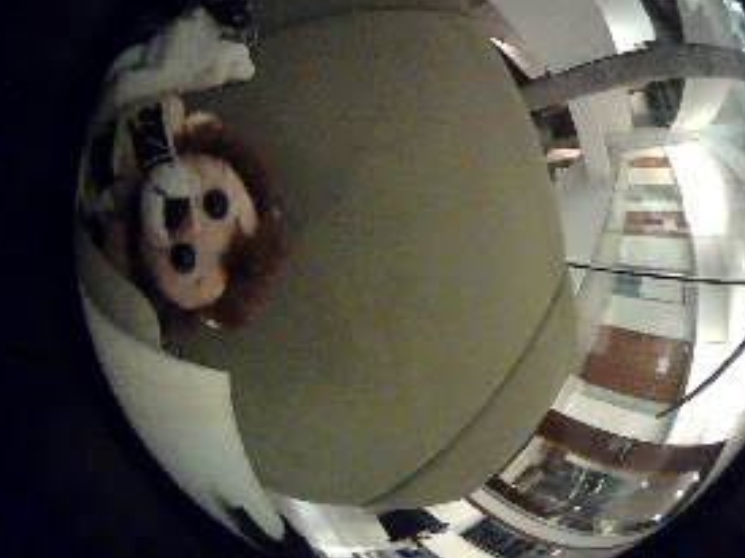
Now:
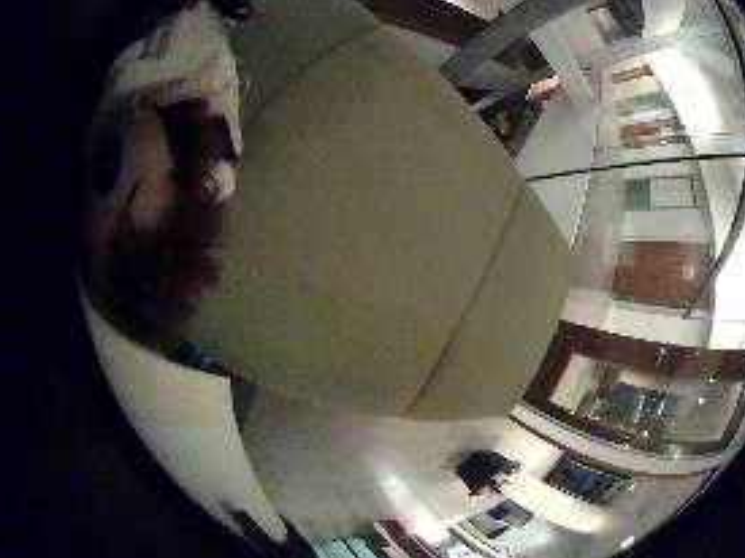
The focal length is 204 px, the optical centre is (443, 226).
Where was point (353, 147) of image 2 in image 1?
[392, 162]
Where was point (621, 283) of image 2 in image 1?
[591, 369]
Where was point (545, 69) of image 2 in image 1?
[572, 138]
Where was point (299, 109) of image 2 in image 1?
[322, 55]
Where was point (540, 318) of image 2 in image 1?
[530, 417]
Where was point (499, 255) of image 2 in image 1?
[524, 359]
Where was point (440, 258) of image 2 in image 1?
[464, 370]
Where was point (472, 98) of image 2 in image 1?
hidden
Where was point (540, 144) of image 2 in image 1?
hidden
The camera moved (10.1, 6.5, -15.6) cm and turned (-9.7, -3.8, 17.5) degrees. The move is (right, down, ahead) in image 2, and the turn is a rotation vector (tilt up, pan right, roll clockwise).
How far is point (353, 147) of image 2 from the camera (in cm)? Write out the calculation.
In image 1: (392, 162)
Lens distortion: too large to triangulate
Depth by eye: about 31.9 cm
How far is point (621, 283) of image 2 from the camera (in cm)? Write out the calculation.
In image 1: (591, 369)
Lens distortion: too large to triangulate
Depth by eye: about 254.8 cm
